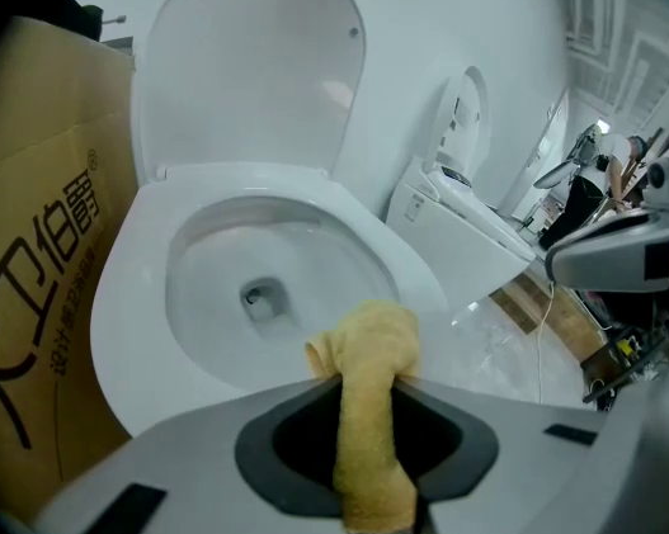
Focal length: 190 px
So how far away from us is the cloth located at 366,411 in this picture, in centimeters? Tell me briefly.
Looks like 7.7 centimeters.
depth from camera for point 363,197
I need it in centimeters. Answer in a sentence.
The depth is 84.0 centimeters.
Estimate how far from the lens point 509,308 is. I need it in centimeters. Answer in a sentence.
It's roughly 88.3 centimeters from the lens.
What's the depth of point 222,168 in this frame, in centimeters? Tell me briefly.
28.7 centimeters from the camera.
